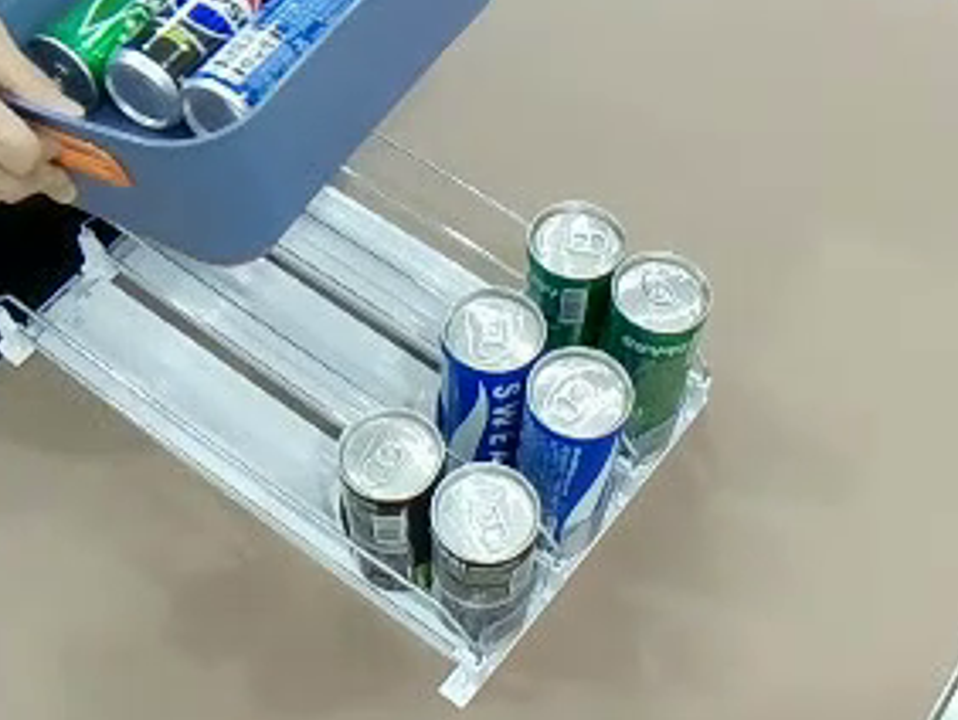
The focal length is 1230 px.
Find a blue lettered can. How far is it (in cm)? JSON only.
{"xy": [575, 392], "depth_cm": 58.4}
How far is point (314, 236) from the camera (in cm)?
78.7
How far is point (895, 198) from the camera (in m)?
0.838
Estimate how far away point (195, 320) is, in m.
0.754
